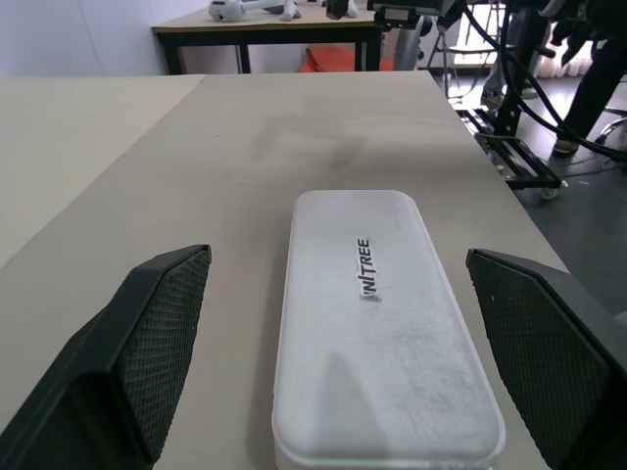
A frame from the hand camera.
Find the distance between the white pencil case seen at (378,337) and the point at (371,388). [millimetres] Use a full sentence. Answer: The distance from the white pencil case seen at (378,337) to the point at (371,388) is 25 mm.
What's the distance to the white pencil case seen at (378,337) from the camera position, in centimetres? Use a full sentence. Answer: Looking through the camera, the white pencil case seen at (378,337) is about 16.3 cm away.
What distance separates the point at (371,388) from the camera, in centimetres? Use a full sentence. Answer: The point at (371,388) has a depth from the camera of 14.3 cm.
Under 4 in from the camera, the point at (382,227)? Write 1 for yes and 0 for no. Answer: 0
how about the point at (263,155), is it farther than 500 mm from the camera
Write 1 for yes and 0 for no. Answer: 0
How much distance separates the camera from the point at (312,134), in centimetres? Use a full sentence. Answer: Looking through the camera, the point at (312,134) is about 42.3 cm away.
